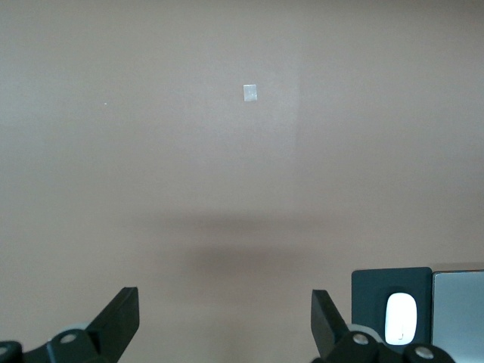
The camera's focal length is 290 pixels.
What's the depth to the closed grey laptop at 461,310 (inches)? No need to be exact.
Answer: 23 in
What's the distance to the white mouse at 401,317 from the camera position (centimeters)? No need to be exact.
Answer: 58 cm
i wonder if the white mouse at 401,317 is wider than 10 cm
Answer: no
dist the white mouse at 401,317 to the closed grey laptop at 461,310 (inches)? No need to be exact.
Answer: 5 in
